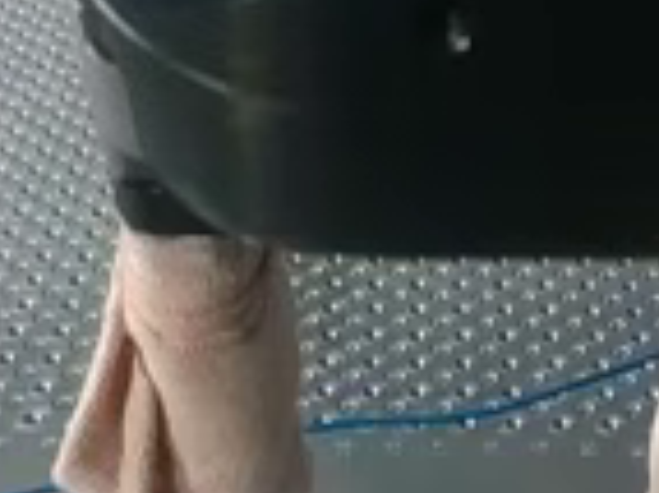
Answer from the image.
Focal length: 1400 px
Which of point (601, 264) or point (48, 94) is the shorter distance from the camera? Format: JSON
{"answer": "point (601, 264)"}

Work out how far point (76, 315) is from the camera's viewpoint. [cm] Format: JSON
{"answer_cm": 64.2}

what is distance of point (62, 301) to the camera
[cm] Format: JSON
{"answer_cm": 65.1}

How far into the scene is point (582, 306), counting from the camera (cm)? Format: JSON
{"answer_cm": 63.9}

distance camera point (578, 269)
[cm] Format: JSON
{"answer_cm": 66.6}

